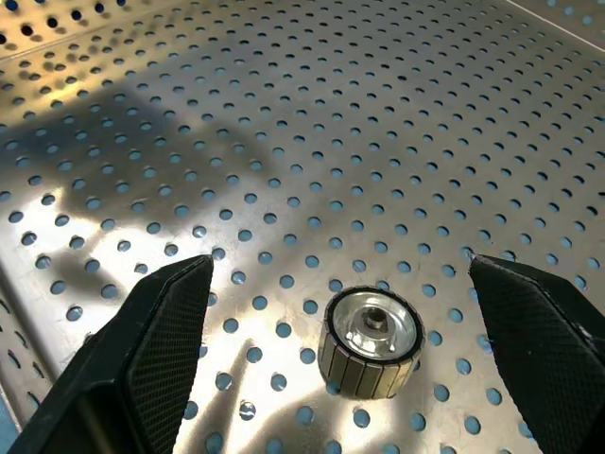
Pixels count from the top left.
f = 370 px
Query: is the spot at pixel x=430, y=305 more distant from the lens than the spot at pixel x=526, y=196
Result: nope
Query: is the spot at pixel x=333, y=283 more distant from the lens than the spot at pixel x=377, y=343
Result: yep
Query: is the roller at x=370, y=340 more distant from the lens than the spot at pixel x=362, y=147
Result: nope
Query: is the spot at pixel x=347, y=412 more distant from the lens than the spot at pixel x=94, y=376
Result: yep
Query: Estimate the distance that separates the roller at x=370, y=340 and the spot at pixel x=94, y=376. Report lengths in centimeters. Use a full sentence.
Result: A straight line from the roller at x=370, y=340 to the spot at pixel x=94, y=376 would be 9.1 centimeters long.
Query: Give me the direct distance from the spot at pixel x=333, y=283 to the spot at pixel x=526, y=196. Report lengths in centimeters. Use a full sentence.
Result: The actual distance between the spot at pixel x=333, y=283 and the spot at pixel x=526, y=196 is close to 11.8 centimeters.
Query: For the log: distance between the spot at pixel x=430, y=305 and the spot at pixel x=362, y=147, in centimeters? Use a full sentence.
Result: Measured in 3D, the distance from the spot at pixel x=430, y=305 to the spot at pixel x=362, y=147 is 9.3 centimeters.
